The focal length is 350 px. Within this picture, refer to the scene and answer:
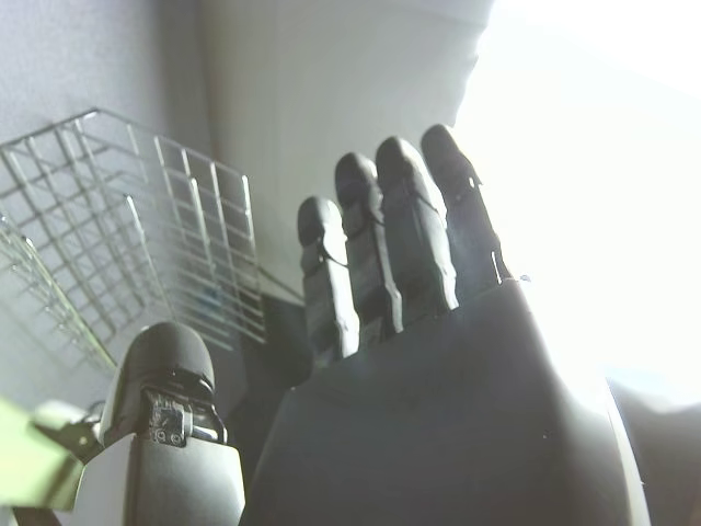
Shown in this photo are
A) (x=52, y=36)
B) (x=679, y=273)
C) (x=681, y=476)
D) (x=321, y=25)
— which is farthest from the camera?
(x=681, y=476)

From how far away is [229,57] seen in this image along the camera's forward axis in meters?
0.362

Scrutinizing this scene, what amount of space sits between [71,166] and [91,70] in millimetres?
77

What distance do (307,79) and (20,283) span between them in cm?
31.4

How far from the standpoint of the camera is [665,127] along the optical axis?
325 millimetres

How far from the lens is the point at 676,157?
0.342m

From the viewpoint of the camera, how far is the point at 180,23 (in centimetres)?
32.5

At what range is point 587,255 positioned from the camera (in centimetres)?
43.6

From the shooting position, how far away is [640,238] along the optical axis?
40.8cm

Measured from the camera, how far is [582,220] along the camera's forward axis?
40.5cm

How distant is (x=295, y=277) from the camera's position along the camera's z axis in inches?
22.32

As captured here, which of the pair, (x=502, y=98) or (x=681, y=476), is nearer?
(x=502, y=98)

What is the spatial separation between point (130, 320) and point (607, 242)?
0.575m

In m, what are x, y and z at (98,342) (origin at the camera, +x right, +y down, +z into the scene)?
(-0.213, 0.054, 0.275)

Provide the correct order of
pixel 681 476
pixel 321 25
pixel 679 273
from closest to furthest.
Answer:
pixel 321 25, pixel 679 273, pixel 681 476

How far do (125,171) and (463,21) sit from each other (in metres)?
0.333

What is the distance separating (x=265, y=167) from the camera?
1.444 feet

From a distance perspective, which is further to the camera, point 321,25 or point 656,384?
point 656,384

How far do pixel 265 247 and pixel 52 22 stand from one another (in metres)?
0.336

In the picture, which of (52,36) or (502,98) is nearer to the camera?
(52,36)

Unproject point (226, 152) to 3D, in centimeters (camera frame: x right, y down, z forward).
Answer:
(-17.8, -14.7, 43.7)

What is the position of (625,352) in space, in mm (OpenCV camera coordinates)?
(389, 122, 539)

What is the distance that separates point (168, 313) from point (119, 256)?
13.6 cm
